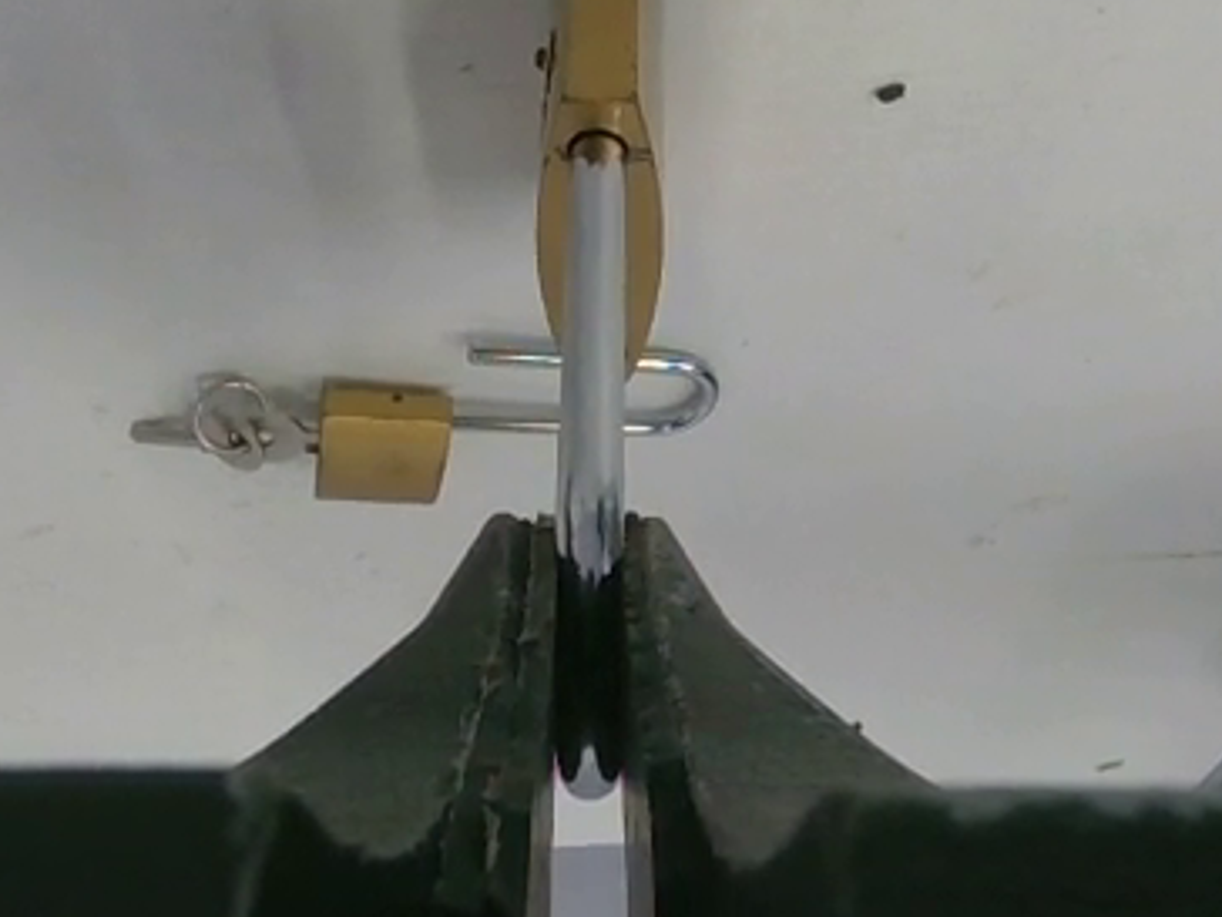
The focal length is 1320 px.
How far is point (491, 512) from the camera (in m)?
0.31
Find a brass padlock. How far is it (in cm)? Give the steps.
Position in the image: (381, 431)
Edge pixels: (321, 438), (448, 448)
Span in pixels = √((448 - 321)² + (448 - 438)²) = 127 px
True span ≈ 2.5 cm
Distance = focal length · true span / span in pixels = 1320 · 2.5 / 127 = 26.0 cm
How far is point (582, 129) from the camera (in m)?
0.15
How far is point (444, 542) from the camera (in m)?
0.32
